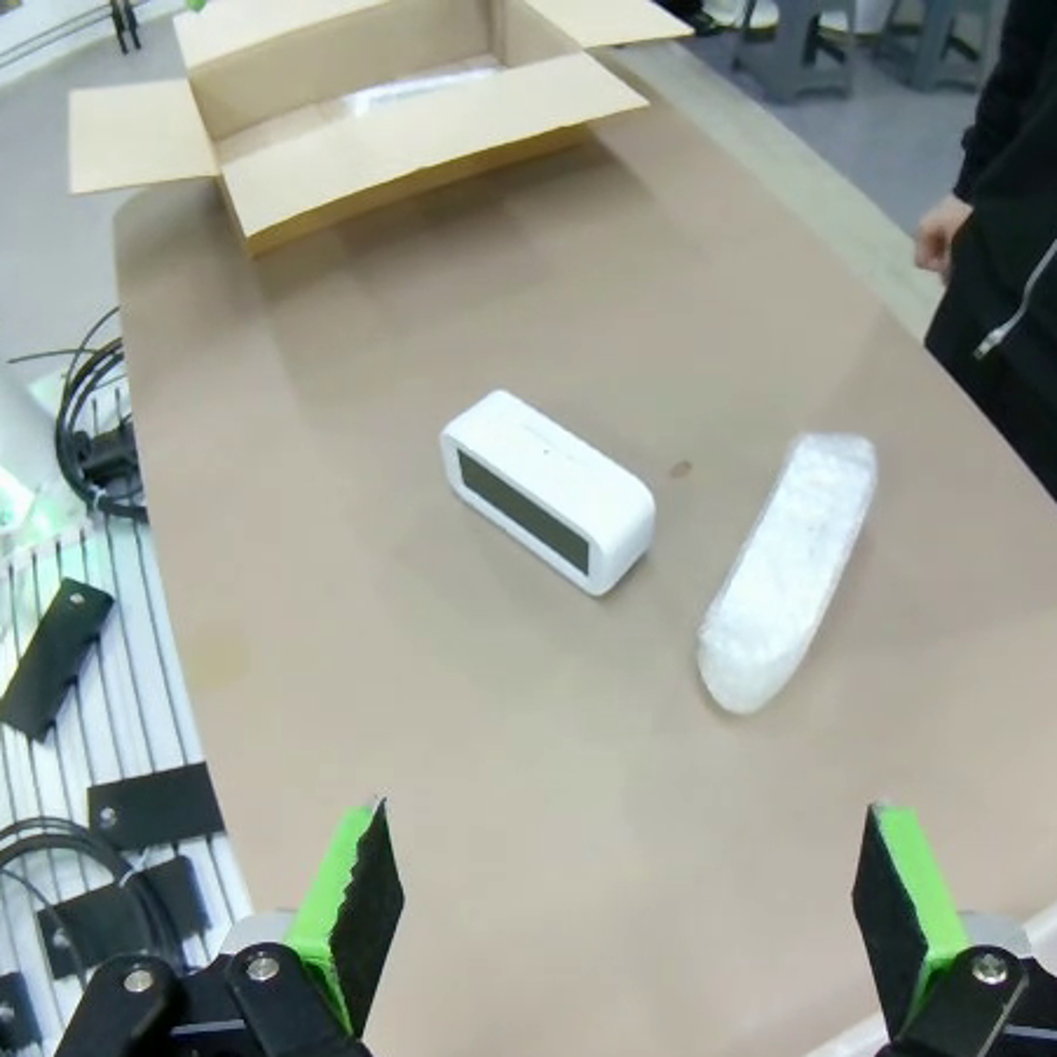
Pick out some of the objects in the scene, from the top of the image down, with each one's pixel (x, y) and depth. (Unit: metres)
1. gray stool: [926, 55], 2.302 m
2. gray stool: [795, 62], 2.203 m
3. open cardboard box: [308, 116], 0.815 m
4. white digital clock: [577, 509], 0.474 m
5. bubble wrapped package: [779, 591], 0.437 m
6. black metal plate: [179, 805], 0.594 m
7. black metal plate: [90, 929], 0.541 m

